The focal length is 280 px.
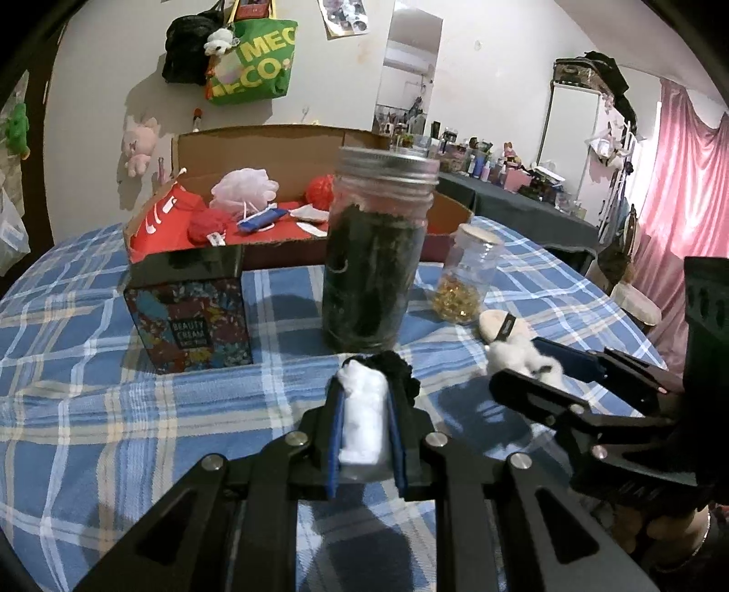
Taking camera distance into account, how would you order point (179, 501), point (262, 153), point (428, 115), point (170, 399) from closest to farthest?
1. point (179, 501)
2. point (170, 399)
3. point (262, 153)
4. point (428, 115)

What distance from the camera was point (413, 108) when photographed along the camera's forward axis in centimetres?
113.2

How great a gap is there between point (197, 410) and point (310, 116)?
1.312 meters

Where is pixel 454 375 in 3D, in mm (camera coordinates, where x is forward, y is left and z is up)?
(183, -61, -41)

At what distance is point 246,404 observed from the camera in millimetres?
139

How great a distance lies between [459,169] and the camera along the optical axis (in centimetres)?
122.8

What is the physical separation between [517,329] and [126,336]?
0.318m

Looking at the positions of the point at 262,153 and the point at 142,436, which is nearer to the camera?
the point at 142,436

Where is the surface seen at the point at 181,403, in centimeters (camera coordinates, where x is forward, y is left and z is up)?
(12.7, 10.3, -4.9)

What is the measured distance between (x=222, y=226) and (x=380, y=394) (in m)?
0.294

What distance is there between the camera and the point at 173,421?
0.119m

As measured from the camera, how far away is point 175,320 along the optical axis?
125 mm

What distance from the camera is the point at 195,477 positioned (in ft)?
0.187

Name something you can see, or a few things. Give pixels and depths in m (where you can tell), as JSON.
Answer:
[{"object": "dark patterned carton", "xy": [192, 319], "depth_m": 0.129}, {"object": "small white cotton wad", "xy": [362, 419], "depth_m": 0.098}, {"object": "black pompom", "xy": [401, 369]}]

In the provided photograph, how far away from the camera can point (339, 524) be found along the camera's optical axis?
9.8 cm

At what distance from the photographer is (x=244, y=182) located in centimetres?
32.3

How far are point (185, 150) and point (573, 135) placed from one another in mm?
2147

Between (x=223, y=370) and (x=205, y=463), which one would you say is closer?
(x=205, y=463)
